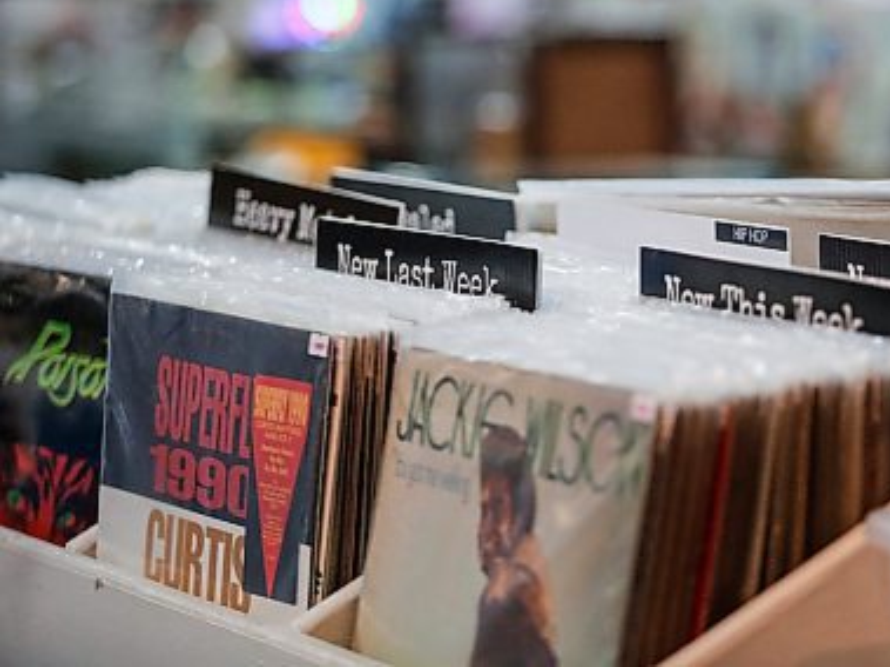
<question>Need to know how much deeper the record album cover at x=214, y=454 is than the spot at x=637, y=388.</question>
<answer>approx. 1.3 ft</answer>
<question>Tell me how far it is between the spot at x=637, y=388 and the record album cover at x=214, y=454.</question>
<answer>approx. 1.9 ft</answer>
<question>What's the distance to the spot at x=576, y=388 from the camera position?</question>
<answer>approx. 8.2 ft</answer>
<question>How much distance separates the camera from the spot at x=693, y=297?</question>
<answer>approx. 9.1 ft</answer>
